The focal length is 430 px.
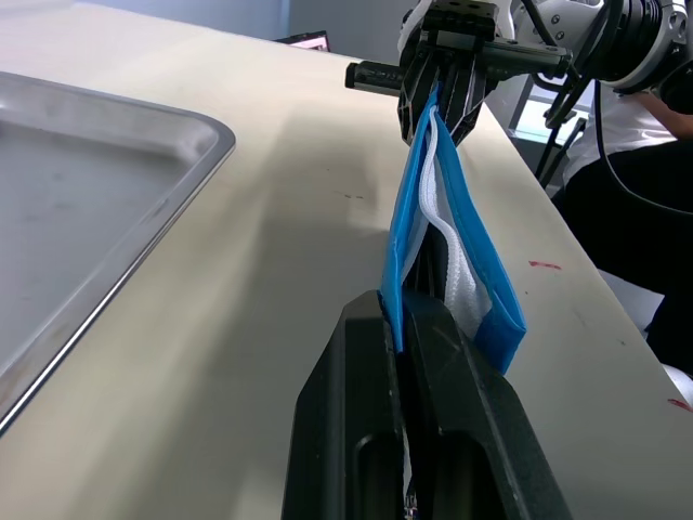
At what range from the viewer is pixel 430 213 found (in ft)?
0.355

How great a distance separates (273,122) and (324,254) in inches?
7.41

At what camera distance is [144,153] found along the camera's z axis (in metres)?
0.285

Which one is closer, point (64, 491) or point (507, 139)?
point (64, 491)

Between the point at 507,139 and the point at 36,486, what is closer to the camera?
the point at 36,486

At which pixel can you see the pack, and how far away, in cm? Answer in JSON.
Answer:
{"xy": [449, 234], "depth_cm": 10.0}

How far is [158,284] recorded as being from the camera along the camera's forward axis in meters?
0.187

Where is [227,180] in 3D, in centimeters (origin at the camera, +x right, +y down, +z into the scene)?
(-7.5, -5.1, 27.2)

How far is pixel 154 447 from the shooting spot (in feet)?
0.427

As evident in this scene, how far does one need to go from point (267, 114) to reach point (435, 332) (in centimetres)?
34.8

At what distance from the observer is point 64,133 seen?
292 mm

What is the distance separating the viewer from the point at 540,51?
21.3cm

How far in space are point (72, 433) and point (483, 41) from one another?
0.240 m

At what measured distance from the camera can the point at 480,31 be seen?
0.211m

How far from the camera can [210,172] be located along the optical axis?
239 mm

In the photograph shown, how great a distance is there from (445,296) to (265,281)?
12.0 centimetres

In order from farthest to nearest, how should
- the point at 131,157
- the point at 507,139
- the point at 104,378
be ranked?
the point at 507,139 → the point at 131,157 → the point at 104,378

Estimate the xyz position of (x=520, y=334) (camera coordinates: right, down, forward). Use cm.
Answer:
(3.4, 1.5, 8.3)
